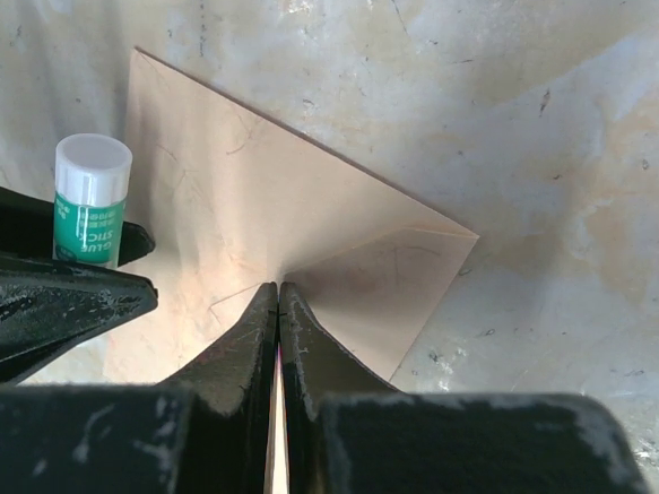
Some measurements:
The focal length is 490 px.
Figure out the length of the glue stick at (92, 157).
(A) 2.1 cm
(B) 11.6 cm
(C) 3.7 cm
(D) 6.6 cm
C

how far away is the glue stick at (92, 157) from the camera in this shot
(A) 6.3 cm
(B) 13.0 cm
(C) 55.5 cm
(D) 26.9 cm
B

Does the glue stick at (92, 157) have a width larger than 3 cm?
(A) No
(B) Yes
A

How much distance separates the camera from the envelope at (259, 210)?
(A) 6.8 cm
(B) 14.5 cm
B

